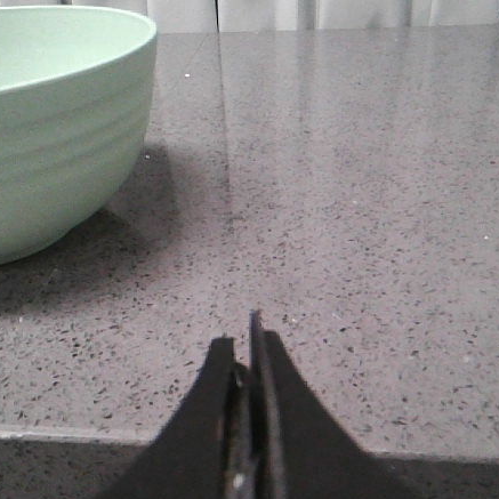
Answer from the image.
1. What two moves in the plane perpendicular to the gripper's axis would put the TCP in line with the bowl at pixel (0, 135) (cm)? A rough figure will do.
9 centimetres to the left, 3 centimetres up.
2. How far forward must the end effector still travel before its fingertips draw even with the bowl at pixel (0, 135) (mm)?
100 millimetres.
